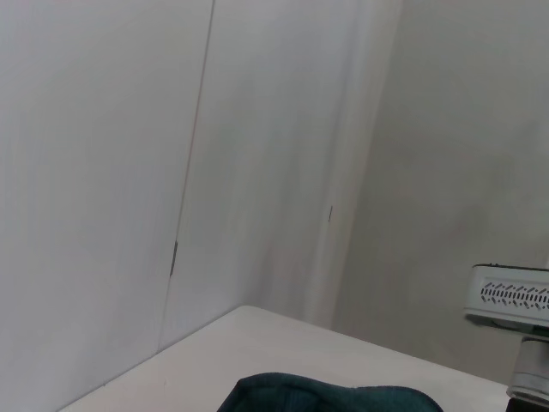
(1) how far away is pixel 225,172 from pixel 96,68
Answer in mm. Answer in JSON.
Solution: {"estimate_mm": 282}
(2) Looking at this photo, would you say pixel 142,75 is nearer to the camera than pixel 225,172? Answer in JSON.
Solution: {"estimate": true}
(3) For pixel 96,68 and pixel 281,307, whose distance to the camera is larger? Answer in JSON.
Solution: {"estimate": "pixel 281,307"}
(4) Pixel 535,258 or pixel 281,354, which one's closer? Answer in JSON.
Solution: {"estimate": "pixel 281,354"}
